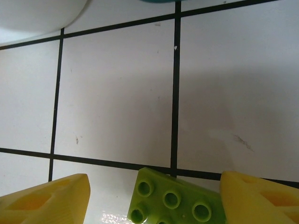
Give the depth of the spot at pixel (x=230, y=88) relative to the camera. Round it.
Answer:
Around 4 inches.
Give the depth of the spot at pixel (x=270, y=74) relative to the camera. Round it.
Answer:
Around 4 inches.
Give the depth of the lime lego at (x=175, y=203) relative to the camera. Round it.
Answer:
Around 4 inches.
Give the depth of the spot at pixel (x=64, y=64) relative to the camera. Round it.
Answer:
Around 6 inches.
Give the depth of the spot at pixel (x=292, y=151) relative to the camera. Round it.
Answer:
Around 4 inches.
